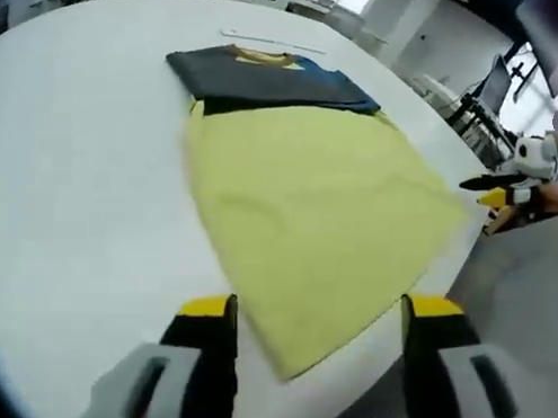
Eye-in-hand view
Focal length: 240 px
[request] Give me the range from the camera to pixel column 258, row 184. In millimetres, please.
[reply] 199 millimetres
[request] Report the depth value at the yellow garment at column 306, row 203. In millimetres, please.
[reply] 204 millimetres
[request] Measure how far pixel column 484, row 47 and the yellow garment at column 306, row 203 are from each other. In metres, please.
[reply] 5.351 metres
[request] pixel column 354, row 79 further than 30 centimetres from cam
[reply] yes
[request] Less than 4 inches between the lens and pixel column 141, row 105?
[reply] no
